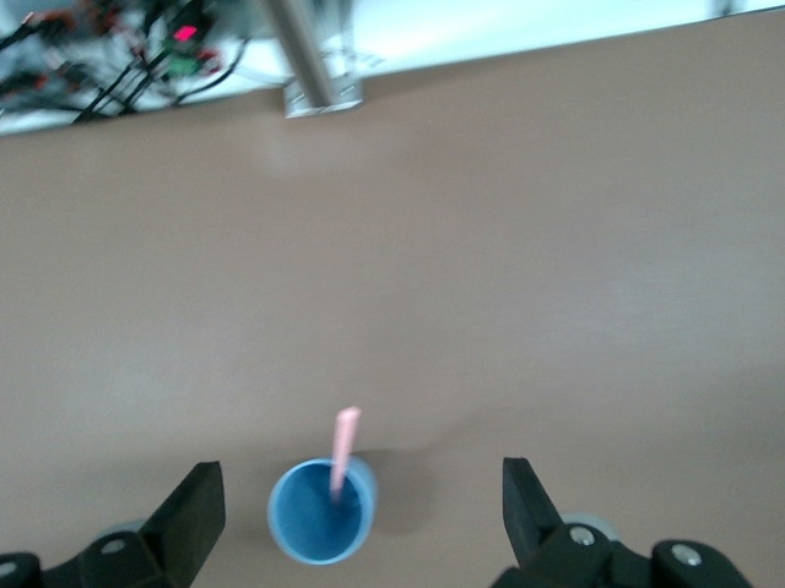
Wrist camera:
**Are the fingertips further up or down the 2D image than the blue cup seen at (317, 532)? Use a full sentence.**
The fingertips are further up in the 2D image.

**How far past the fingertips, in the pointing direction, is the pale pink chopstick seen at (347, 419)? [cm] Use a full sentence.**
Ignoring sideways offset, the pale pink chopstick seen at (347, 419) is ahead of the fingertips along the tool axis by 21.3 centimetres.

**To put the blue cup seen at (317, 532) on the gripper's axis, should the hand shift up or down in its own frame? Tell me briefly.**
It's down.

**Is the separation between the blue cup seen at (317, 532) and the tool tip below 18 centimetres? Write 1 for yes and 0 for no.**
0

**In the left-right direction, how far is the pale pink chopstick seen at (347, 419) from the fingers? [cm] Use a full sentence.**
Lining my fingers up with the pale pink chopstick seen at (347, 419) takes a sideways move of 2.6 centimetres left.

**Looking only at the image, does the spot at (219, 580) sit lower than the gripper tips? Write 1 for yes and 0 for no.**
1.

